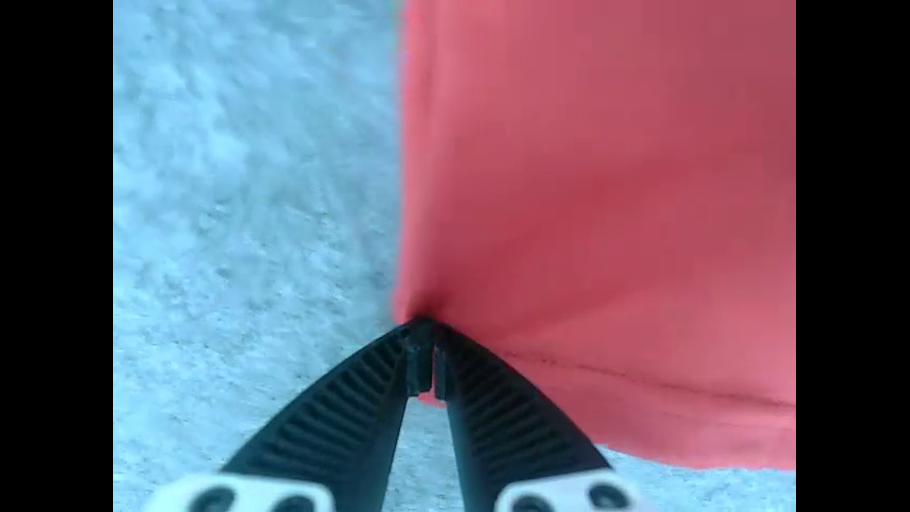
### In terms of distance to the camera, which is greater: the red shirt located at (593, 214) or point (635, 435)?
point (635, 435)

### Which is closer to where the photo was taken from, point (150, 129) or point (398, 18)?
point (398, 18)

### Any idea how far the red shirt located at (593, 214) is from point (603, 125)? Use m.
0.020

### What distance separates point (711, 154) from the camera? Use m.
0.106

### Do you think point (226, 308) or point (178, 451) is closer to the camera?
point (226, 308)

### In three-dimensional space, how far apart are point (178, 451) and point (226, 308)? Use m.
0.103

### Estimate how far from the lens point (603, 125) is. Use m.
0.105

